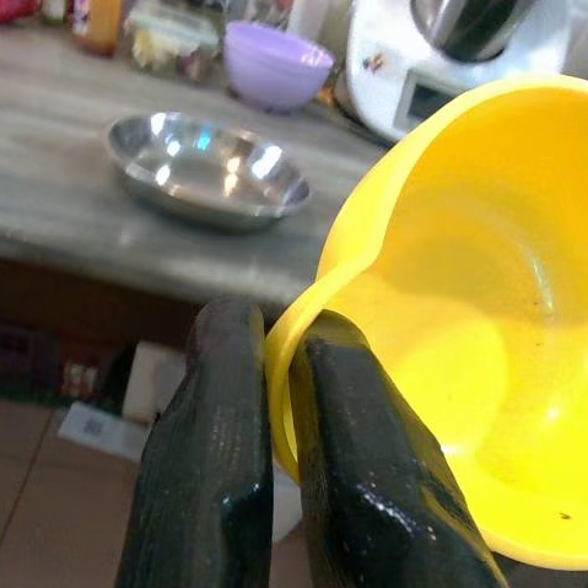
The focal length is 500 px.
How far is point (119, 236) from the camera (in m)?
0.311
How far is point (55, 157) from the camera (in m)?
0.372
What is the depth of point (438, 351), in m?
0.153
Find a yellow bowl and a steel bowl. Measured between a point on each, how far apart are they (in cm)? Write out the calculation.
Yellow bowl: at (478, 254), depth ≈ 15.2 cm
Steel bowl: at (212, 174), depth ≈ 40.8 cm
Offset across the image ≈ 12.8 cm
Depth offset = 40.8 − 15.2 = 25.6 cm
Total distance = √(offset across the image² + depth offset²) = √(12.8² + 25.6²) = 28.6 cm
